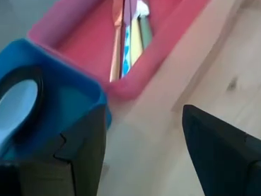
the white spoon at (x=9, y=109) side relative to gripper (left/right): left
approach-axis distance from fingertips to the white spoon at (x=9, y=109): 16.9 cm
